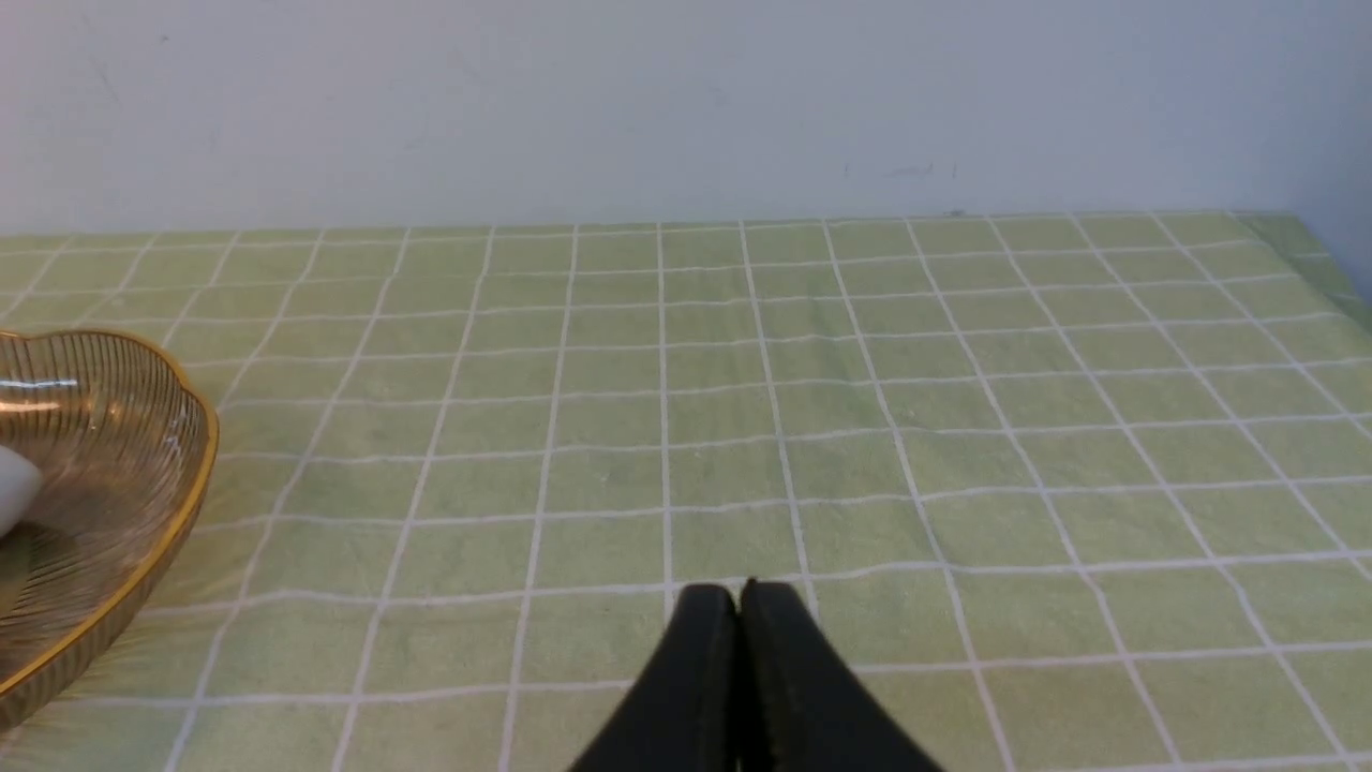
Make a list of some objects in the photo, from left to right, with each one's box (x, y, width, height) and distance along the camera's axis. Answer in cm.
white object: [0, 446, 43, 90]; 32.8 cm
brown wicker basket: [0, 330, 219, 400]; 37.2 cm

